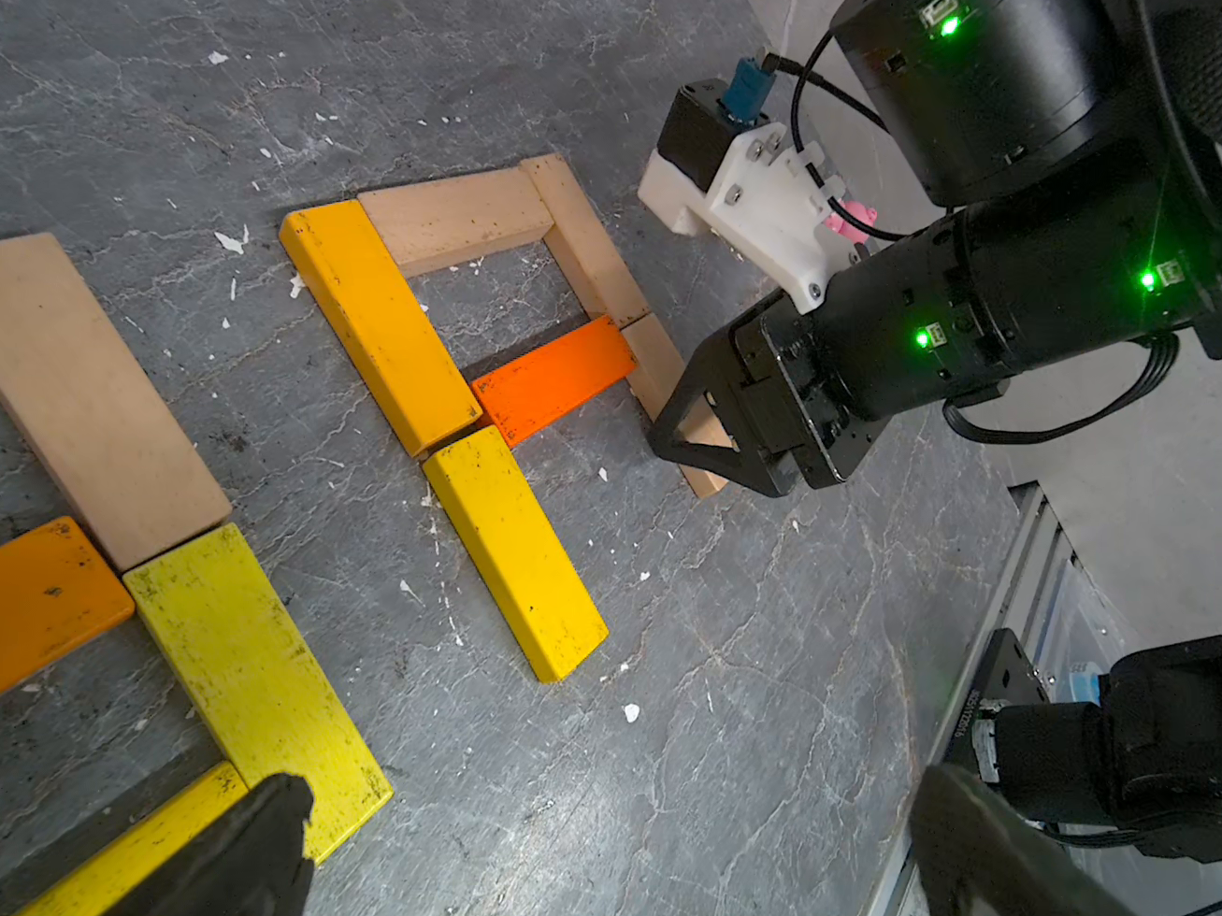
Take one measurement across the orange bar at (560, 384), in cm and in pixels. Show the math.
Real span ≈ 2.9 cm
Endpoints: (540, 348), (574, 410)
Span in pixels = √((574 − 540)² + (410 − 348)²) = 71 px
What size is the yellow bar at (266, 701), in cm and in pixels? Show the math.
Real span ≈ 8.8 cm
Endpoints: (175, 549), (348, 837)
Span in pixels = √((348 − 175)² + (837 − 549)²) = 336 px
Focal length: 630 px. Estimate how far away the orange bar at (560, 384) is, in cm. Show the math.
Depth = focal length × real span / span in pixels = 630 × 2.9 / 71 = 25.7 cm
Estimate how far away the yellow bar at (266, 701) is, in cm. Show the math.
Depth = focal length × real span / span in pixels = 630 × 8.8 / 336 = 16.5 cm
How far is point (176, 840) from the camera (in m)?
0.15
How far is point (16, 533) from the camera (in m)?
0.16
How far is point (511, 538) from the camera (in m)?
0.23
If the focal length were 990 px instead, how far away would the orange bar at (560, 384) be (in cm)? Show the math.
Depth = focal length × real span / span in pixels = 990 × 2.9 / 71 = 40.4 cm
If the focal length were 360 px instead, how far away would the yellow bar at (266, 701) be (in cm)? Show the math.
Depth = focal length × real span / span in pixels = 360 × 8.8 / 336 = 9.4 cm
